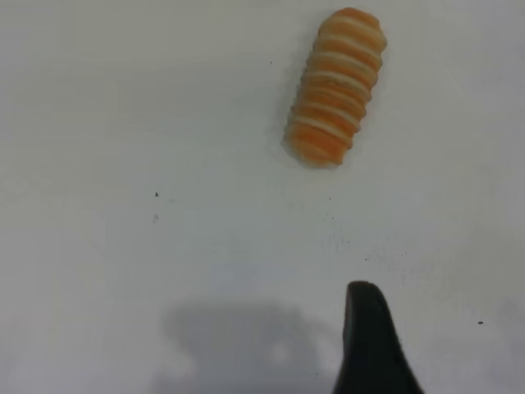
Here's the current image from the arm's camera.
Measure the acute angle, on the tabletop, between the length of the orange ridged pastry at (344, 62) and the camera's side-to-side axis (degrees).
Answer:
72
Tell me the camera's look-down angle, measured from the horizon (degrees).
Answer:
76
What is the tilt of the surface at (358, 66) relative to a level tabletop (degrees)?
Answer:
15
